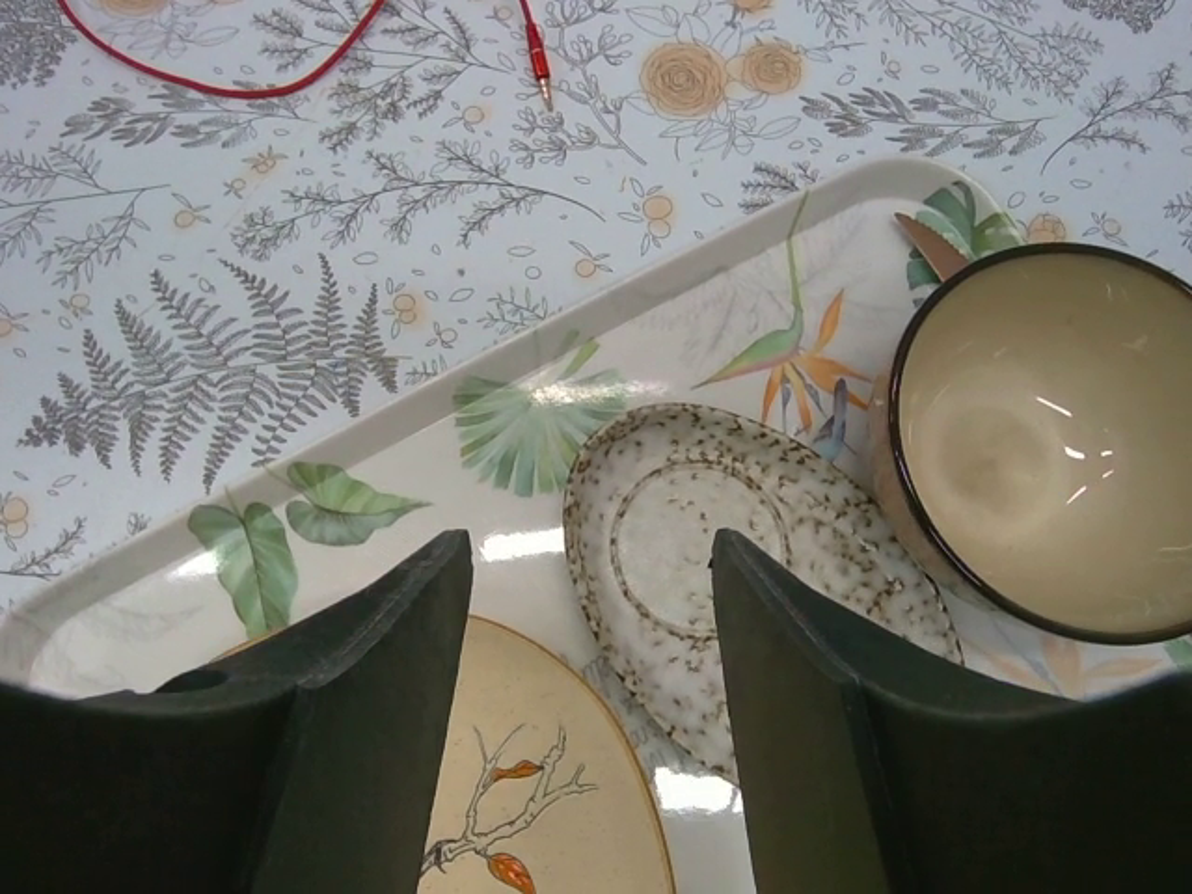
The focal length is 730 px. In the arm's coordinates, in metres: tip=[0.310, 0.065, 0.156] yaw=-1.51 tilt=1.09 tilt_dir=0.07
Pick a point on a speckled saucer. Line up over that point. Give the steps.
Speckled saucer: pixel (673, 474)
Where the gripper would land: (595, 579)
Gap right in the picture ≈ 0.030 m
Gap up in the picture ≈ 0.040 m
Picture right, in the arm's axes = (cos(yaw), sin(yaw)) = (cos(-1.51), sin(-1.51)) = (0.061, -0.998)
Picture up, in the arm's axes = (-sin(yaw), cos(yaw)) = (0.998, 0.061)
Move = gap right × picture right + gap up × picture up = 0.030 × (0.061, -0.998) + 0.040 × (0.998, 0.061) = (0.042, -0.027) m
Target = tip + move = (0.310, 0.065) + (0.042, -0.027) = (0.352, 0.038) m
Length of the move = √(0.042² + (-0.027)²) = 0.050 m
Lined up before moving (within 0.02 m)? 0.050 ≥ 0.02, so no
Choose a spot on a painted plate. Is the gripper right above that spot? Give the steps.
Painted plate: pixel (544, 805)
Where the gripper would land: (595, 579)
Gap right in the picture ≈ -0.018 m
Gap up in the picture ≈ -0.078 m
Picture right, in the arm's axes = (cos(yaw), sin(yaw)) = (cos(-1.51), sin(-1.51)) = (0.061, -0.998)
Picture up, in the arm's axes = (-sin(yaw), cos(yaw)) = (0.998, 0.061)
Move = gap right × picture right + gap up × picture up = -0.018 × (0.061, -0.998) + (-0.078) × (0.998, 0.061) = (-0.079, 0.013) m
Target = tip + move = (0.310, 0.065) + (-0.079, 0.013) = (0.231, 0.078) m
Length of the move = √((-0.079)² + 0.013²) = 0.080 m
Lined up (within 0.02 m)? 0.080 ≥ 0.02, so no
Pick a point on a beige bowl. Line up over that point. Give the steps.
Beige bowl: pixel (1032, 419)
Where the gripper would land: (595, 579)
Gap right in the picture ≈ 0.167 m
Gap up in the picture ≈ 0.061 m
Picture right, in the arm's axes = (cos(yaw), sin(yaw)) = (cos(-1.51), sin(-1.51)) = (0.061, -0.998)
Picture up, in the arm's axes = (-sin(yaw), cos(yaw)) = (0.998, 0.061)
Move = gap right × picture right + gap up × picture up = 0.167 × (0.061, -0.998) + 0.061 × (0.998, 0.061) = (0.071, -0.163) m
Target = tip + move = (0.310, 0.065) + (0.071, -0.163) = (0.381, -0.098) m
Length of the move = √(0.071² + (-0.163)²) = 0.178 m
Lined up before moving (within 0.02 m)? 0.178 ≥ 0.02, so no
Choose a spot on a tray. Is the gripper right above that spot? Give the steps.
Tray: pixel (474, 451)
Where the gripper would land: (595, 579)
Gap right in the picture ≈ -0.049 m
Gap up in the picture ≈ 0.051 m
Picture right, in the arm's axes = (cos(yaw), sin(yaw)) = (cos(-1.51), sin(-1.51)) = (0.061, -0.998)
Picture up, in the arm's axes = (-sin(yaw), cos(yaw)) = (0.998, 0.061)
Move = gap right × picture right + gap up × picture up = -0.049 × (0.061, -0.998) + 0.051 × (0.998, 0.061) = (0.048, 0.052) m
Target = tip + move = (0.310, 0.065) + (0.048, 0.052) = (0.358, 0.117) m
Length of the move = √(0.048² + 0.052²) = 0.071 m
Lined up (within 0.02 m)? 0.071 ≥ 0.02, so no
